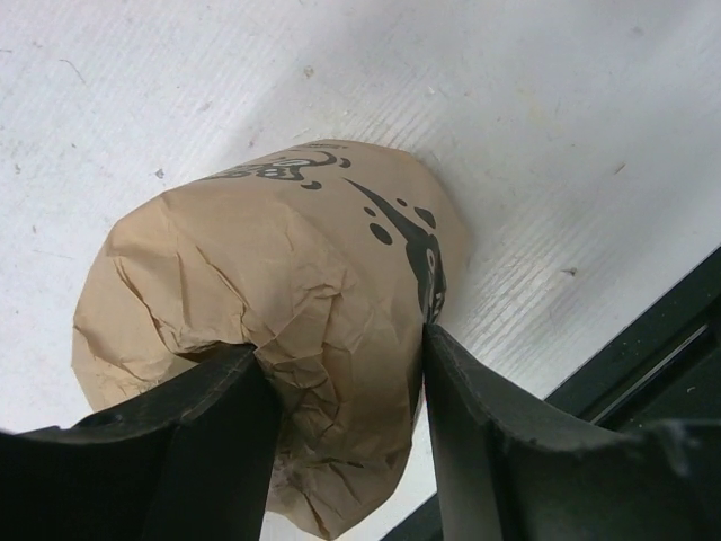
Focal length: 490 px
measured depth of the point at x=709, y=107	8.0 inches
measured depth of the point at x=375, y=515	10.5 inches
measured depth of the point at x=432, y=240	6.7 inches
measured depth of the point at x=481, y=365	4.1 inches
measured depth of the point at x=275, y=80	9.3 inches
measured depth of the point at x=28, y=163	10.6 inches
